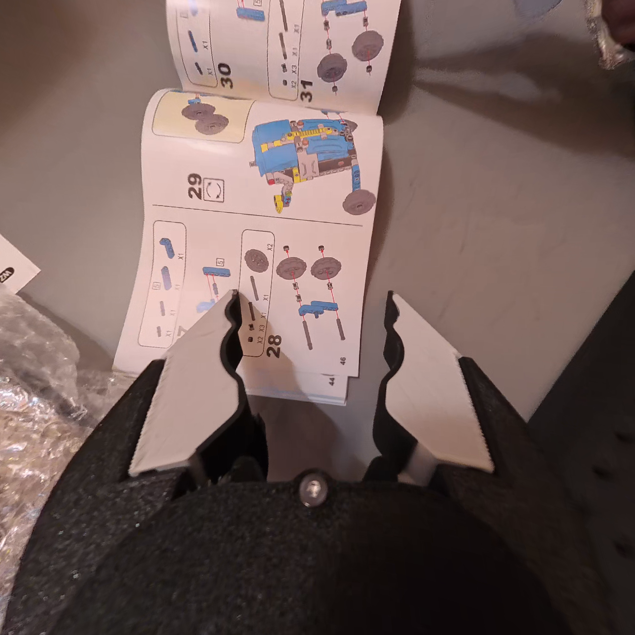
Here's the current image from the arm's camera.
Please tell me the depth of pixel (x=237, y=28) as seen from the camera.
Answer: 0.15 meters
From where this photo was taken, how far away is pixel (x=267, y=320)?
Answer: 0.15 meters
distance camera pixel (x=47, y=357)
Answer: 0.11 meters
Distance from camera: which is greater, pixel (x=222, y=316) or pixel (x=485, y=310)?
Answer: Pixel (x=485, y=310)
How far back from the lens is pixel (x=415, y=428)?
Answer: 0.07 meters
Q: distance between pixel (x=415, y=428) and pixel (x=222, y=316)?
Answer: 0.08 meters
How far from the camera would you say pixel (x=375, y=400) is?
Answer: 0.15 meters
